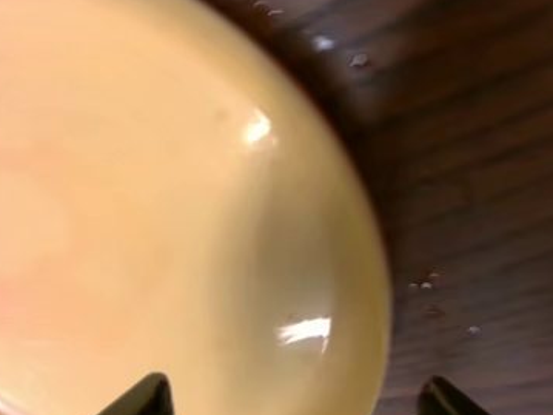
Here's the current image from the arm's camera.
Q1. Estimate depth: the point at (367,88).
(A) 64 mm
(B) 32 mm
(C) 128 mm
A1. C

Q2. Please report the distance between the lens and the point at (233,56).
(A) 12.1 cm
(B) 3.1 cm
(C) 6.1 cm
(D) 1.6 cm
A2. A

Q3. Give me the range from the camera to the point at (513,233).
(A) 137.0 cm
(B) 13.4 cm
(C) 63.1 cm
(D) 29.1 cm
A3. B

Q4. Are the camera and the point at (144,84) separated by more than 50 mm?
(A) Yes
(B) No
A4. A

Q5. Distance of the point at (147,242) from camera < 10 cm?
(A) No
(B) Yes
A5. A

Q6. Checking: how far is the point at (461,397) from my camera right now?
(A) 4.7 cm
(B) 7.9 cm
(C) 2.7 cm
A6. B

